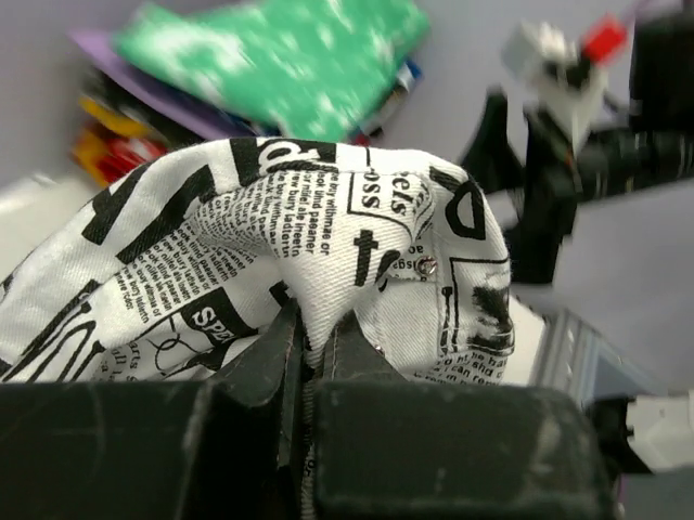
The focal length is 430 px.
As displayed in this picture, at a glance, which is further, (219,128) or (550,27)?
(550,27)

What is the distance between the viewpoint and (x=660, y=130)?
11.53 inches

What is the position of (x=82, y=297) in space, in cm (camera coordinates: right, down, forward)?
(-9.7, 1.4, 15.6)

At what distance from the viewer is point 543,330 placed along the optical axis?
30.77 inches

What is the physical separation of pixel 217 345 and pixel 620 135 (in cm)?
30.5

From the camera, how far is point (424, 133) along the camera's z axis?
0.74 m

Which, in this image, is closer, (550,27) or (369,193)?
(369,193)

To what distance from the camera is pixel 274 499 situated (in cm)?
7.3

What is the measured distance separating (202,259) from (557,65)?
9.08 inches

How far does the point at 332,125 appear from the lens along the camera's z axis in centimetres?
48.7

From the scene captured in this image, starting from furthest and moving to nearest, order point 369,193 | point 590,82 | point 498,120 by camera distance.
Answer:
1. point 498,120
2. point 590,82
3. point 369,193

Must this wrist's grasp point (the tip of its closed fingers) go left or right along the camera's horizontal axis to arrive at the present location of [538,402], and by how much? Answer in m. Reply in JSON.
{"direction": "right", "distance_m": 0.021}

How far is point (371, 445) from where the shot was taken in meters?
0.03

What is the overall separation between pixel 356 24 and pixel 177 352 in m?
0.60

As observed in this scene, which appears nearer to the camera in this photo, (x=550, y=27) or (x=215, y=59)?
(x=215, y=59)

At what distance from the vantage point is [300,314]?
125mm

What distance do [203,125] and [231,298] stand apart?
380mm

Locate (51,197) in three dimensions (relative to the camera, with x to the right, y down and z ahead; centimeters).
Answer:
(-39.8, -8.2, 57.3)

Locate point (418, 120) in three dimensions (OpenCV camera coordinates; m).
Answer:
(0.124, -0.235, 0.731)

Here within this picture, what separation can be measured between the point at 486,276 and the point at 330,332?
0.217 feet

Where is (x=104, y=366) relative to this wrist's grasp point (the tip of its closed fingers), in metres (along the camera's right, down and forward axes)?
(-0.083, 0.023, 0.006)

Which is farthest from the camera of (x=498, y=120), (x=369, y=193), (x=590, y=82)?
(x=498, y=120)

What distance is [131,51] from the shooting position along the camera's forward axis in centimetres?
45.6

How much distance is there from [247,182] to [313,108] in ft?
1.27

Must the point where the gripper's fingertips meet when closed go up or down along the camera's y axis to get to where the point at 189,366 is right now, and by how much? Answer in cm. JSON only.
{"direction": "down", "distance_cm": 2.3}

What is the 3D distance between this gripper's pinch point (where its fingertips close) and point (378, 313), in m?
0.02

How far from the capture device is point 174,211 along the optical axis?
152mm
